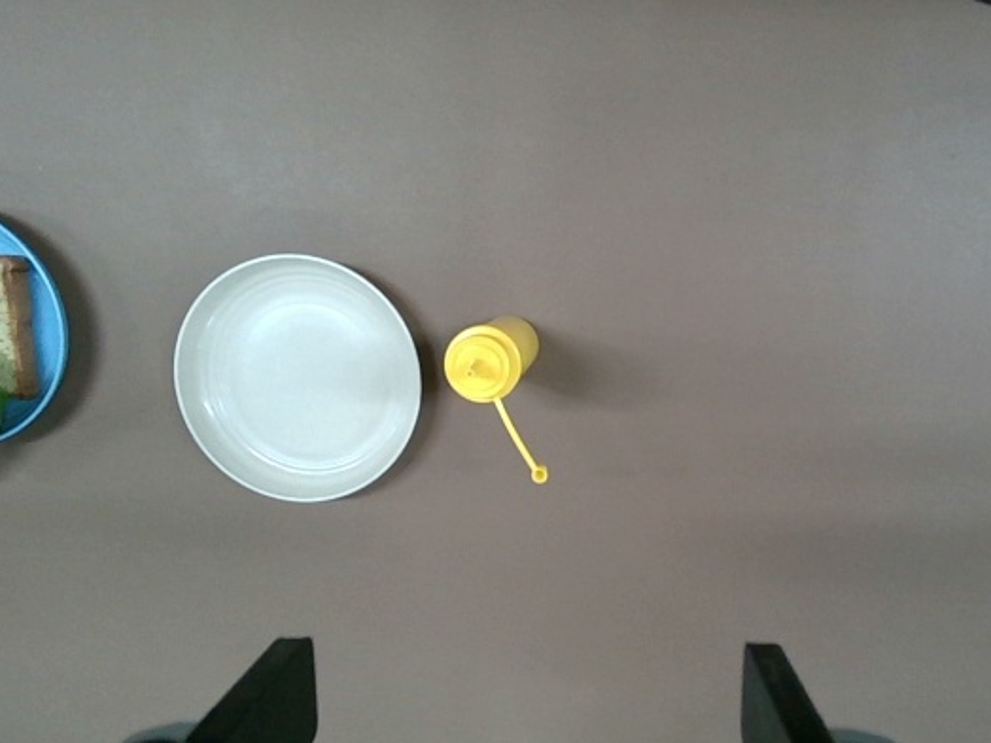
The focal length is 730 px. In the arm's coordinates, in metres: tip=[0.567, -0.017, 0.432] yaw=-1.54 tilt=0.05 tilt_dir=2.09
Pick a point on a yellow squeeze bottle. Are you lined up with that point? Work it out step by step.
Yellow squeeze bottle: pixel (488, 356)
Going straight down, the gripper lands at: (588, 391)
Gap right in the image ~ -0.056 m
Gap up in the image ~ 0.043 m
Image right, in the arm's axes = (cos(yaw), sin(yaw)) = (cos(-1.54), sin(-1.54)) = (0.031, -1.000)
Image up, in the arm's axes = (-sin(yaw), cos(yaw)) = (1.000, 0.031)
Move = gap right * image right + gap up * image up = -0.056 * (0.031, -1.000) + 0.043 * (1.000, 0.031) = (0.041, 0.057) m
New position = tip + move = (0.567, -0.017) + (0.041, 0.057) = (0.608, 0.040) m
Length of the move = sqrt(0.041**2 + 0.057**2) = 0.070 m
Lined up (within 0.02 m)? 0.070 >= 0.02, so no
